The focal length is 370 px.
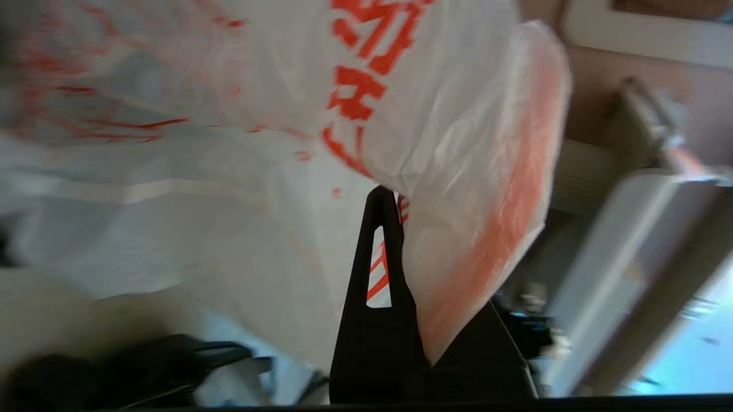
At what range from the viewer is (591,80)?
0.82 m

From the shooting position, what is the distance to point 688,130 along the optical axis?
807 millimetres

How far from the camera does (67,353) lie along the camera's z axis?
1.796 ft

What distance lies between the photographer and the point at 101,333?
0.58m

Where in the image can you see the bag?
(258, 171)

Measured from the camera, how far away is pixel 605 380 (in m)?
1.15

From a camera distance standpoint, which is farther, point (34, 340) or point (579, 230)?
point (579, 230)

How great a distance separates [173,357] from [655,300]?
1.18 m

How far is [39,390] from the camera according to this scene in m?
0.48

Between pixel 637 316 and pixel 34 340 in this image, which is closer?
pixel 34 340

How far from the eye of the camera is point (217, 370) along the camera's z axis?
548 mm

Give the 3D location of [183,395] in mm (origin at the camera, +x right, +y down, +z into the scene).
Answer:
(-247, 249, 500)

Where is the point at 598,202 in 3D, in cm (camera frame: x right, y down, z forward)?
(42.3, -1.5, 67.9)

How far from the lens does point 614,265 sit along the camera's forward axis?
0.61m

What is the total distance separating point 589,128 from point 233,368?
2.929 feet

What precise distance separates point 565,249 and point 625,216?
0.533ft

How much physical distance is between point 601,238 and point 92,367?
788 millimetres

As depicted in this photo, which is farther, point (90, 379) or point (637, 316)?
point (637, 316)
